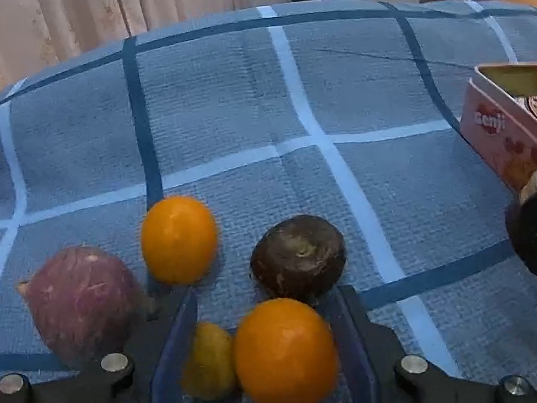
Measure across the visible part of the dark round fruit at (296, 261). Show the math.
True size ≈ 3.7 cm
Opposite edges: (267, 291), (333, 225)
Size in pixels = √((333 − 267)² + (291 − 225)²) = 93 px
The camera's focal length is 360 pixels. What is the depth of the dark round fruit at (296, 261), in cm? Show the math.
Distance from the camera = focal length × true size / size in pixels = 360 × 3.7 / 93 = 14.3 cm
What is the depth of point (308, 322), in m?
0.107
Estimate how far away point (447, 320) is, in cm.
12.9
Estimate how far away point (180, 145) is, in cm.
21.7
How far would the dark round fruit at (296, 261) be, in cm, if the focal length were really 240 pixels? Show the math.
Distance from the camera = focal length × true size / size in pixels = 240 × 3.7 / 93 = 9.5 cm
